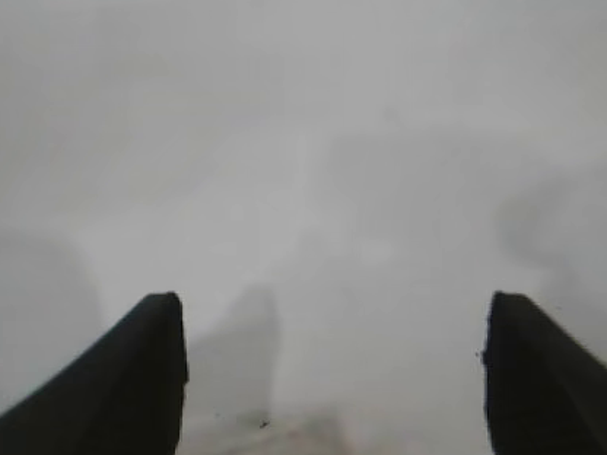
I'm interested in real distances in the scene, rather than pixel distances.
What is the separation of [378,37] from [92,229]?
5.26 inches

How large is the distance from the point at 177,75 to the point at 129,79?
17mm

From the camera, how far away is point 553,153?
0.31 m

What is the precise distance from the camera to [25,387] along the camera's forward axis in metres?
0.24

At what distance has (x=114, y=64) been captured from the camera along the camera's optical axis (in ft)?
0.86

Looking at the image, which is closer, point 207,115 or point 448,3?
point 207,115

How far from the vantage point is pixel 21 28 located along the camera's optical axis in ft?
0.85

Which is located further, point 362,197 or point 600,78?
point 600,78

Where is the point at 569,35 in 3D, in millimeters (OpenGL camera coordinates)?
(118, 85, -326)

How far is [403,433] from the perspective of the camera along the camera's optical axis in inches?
10.49

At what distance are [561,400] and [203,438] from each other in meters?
0.17

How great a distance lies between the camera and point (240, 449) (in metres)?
0.25

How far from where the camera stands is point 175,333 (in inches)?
4.51

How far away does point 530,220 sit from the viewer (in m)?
0.30

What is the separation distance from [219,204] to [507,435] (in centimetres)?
16.7

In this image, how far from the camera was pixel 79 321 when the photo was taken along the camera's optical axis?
0.24 m

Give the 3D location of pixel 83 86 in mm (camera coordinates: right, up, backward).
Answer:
(-75, 48, -259)

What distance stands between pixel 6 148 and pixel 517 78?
20.1 cm

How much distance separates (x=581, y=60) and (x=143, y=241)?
8.07 inches

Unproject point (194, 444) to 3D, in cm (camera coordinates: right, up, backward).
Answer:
(-3.4, -6.8, -24.6)
